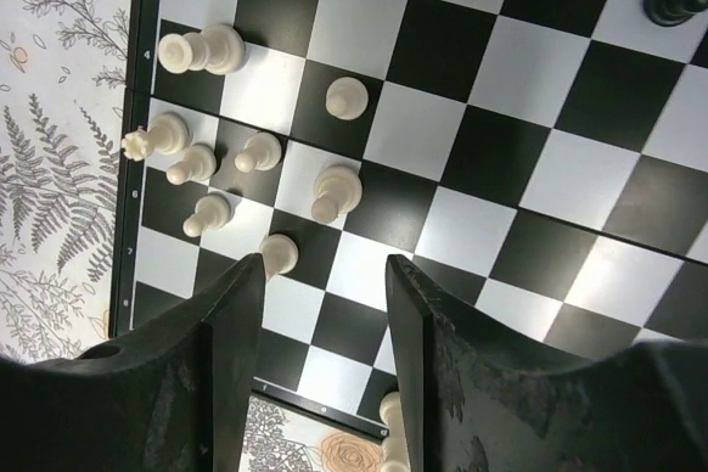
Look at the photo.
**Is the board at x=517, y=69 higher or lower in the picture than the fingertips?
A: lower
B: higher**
B: higher

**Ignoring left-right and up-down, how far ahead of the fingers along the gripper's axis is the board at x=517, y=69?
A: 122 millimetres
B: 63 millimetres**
B: 63 millimetres

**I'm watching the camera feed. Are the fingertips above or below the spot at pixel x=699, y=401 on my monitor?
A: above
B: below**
A: above

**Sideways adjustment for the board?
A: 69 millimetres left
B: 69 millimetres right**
B: 69 millimetres right

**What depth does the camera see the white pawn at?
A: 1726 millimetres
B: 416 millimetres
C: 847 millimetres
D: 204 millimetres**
D: 204 millimetres

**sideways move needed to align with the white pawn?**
18 millimetres left.

